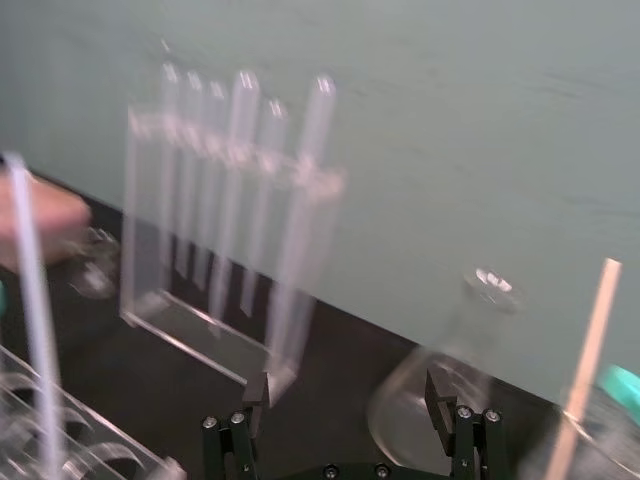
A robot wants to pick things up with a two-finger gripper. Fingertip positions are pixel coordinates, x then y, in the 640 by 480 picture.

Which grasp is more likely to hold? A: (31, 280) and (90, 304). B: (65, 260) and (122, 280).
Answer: B

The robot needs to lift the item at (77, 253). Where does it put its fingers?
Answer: [[61, 286], [118, 251]]

